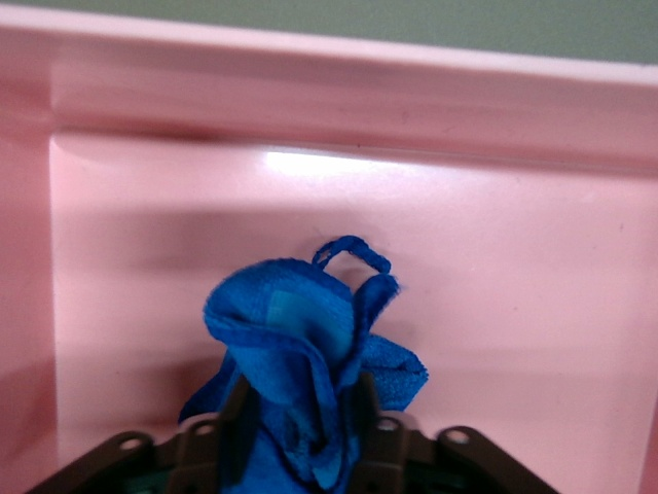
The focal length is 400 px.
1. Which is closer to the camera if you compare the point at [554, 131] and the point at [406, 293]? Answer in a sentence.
Of the point at [554, 131] and the point at [406, 293], the shallower in depth is the point at [554, 131].
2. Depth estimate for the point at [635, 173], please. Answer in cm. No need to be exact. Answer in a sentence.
The point at [635, 173] sits 18 centimeters from the camera.
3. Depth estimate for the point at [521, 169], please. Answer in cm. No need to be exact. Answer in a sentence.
In camera coordinates, the point at [521, 169] has a depth of 18 centimeters.
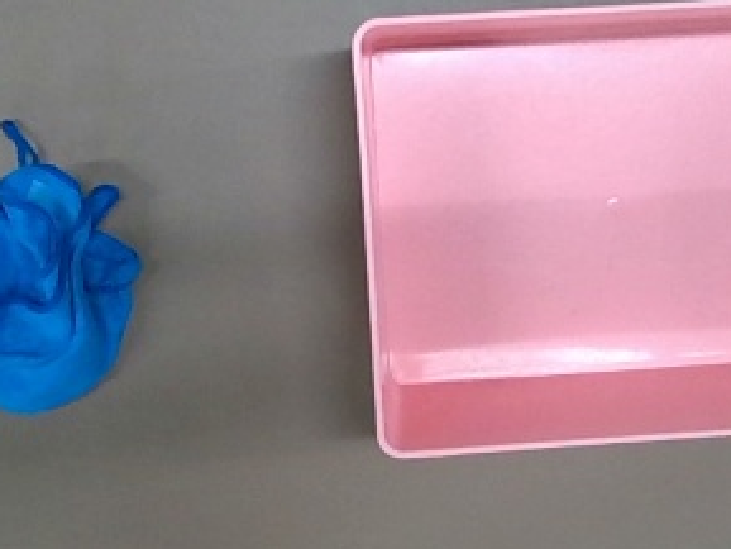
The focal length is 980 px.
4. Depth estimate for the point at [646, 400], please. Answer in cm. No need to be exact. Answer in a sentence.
The point at [646, 400] sits 60 centimeters from the camera.
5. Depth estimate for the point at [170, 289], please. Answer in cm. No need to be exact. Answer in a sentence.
In camera coordinates, the point at [170, 289] has a depth of 63 centimeters.
